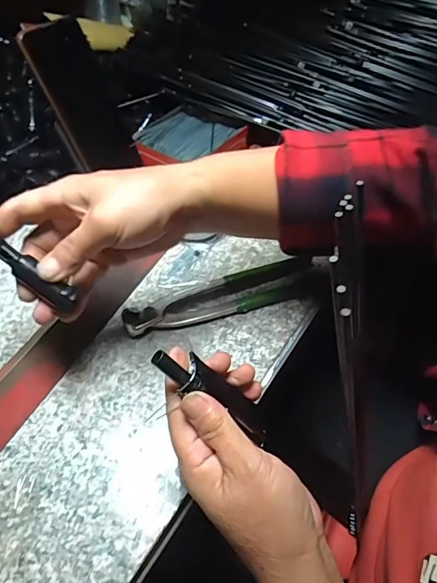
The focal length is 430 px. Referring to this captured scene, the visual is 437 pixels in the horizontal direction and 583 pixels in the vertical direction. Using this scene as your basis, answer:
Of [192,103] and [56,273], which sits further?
[192,103]

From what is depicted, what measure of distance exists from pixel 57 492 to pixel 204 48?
54.5cm

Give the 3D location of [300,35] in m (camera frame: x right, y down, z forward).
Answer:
(0.106, -0.330, 0.554)

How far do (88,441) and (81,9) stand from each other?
0.630m

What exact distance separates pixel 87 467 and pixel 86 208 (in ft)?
0.616

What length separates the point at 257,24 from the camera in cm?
56.6

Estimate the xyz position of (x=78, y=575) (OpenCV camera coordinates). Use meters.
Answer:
(-0.089, 0.182, 0.273)

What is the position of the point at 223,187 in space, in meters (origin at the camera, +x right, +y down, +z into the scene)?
(0.004, -0.072, 0.299)

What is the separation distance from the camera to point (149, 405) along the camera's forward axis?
35.1 centimetres

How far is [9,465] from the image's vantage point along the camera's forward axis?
12.46 inches

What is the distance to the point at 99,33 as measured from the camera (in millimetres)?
633

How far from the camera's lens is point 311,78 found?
21.05 inches

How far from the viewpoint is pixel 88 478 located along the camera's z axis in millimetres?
311

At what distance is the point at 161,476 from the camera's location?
31.3 cm

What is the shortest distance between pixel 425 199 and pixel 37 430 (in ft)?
1.124

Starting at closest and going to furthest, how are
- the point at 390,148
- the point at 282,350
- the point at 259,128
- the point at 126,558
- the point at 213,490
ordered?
the point at 213,490 → the point at 126,558 → the point at 390,148 → the point at 282,350 → the point at 259,128

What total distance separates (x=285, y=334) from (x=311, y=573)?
0.668 ft

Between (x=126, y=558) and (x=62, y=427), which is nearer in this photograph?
(x=126, y=558)

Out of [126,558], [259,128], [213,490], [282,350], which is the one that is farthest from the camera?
[259,128]

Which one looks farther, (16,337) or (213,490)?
(16,337)

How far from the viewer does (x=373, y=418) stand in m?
0.481

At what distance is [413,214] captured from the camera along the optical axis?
1.048ft

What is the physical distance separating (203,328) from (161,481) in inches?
5.47
